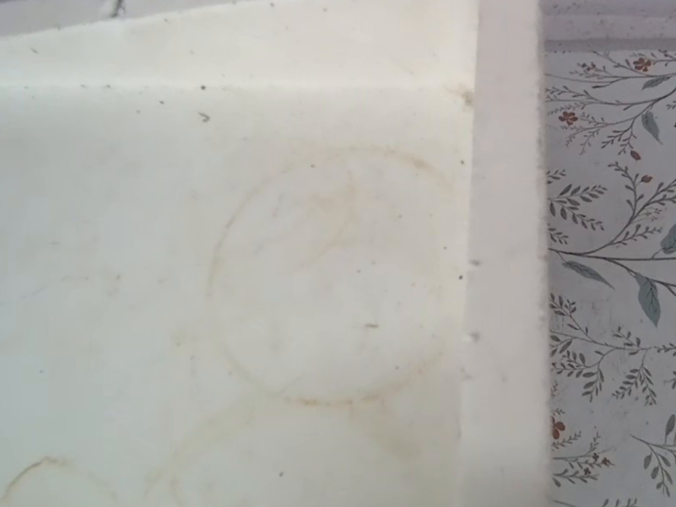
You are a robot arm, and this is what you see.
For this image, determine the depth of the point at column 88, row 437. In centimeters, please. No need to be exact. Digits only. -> 15
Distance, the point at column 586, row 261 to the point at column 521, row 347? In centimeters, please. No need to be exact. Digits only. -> 34
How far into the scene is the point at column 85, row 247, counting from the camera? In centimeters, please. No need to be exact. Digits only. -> 17
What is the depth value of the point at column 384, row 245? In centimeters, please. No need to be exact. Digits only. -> 14
